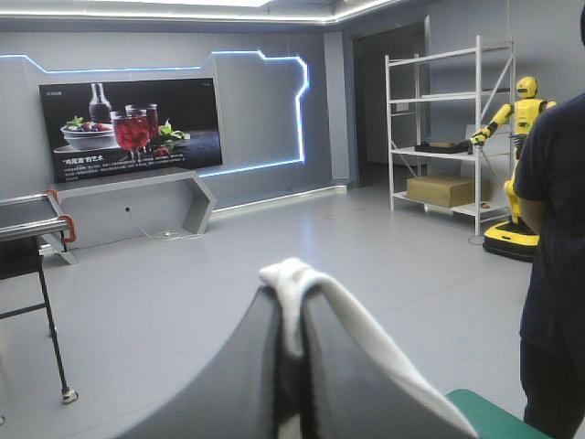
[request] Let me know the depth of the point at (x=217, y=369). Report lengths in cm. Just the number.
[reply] 7.7
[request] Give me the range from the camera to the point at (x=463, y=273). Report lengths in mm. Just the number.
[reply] 3507
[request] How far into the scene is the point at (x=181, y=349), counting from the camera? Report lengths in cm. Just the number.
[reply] 280.0
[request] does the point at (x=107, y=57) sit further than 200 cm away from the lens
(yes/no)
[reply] yes
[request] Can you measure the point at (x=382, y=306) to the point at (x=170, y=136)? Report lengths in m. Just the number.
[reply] 3.469
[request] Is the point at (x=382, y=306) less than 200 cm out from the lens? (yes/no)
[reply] no
